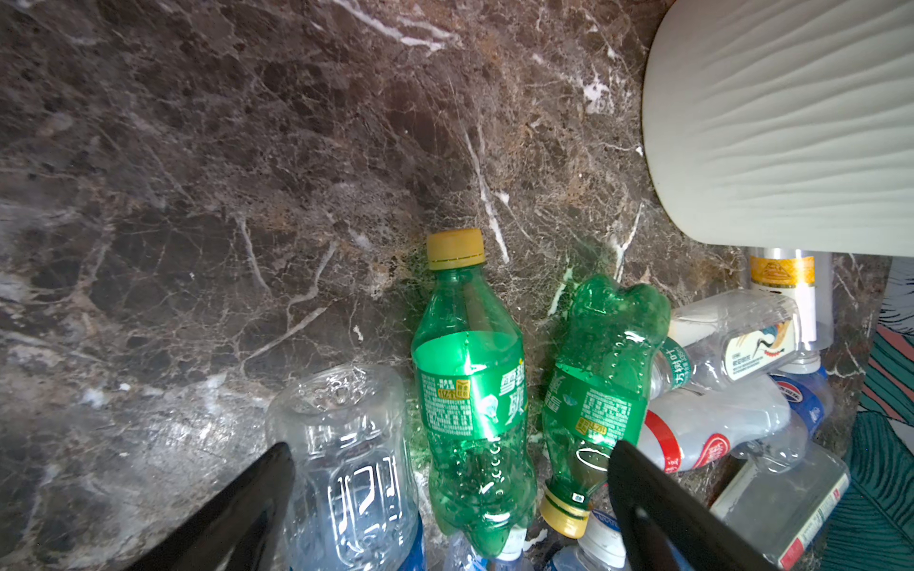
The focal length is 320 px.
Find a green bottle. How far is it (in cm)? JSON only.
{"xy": [468, 346], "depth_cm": 15.5}
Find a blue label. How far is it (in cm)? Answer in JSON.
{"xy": [801, 397], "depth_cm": 32.5}
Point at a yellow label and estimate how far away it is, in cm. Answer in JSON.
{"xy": [791, 272], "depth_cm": 31.2}
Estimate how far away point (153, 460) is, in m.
0.151
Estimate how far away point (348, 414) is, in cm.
13.2
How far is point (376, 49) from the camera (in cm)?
17.8
